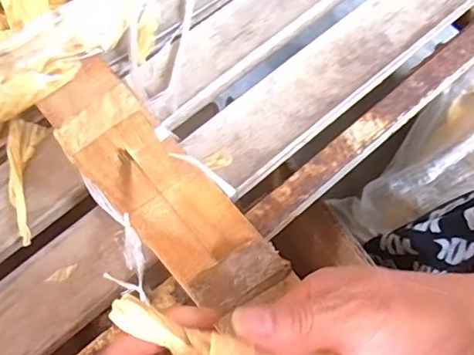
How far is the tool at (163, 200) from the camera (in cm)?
28.7
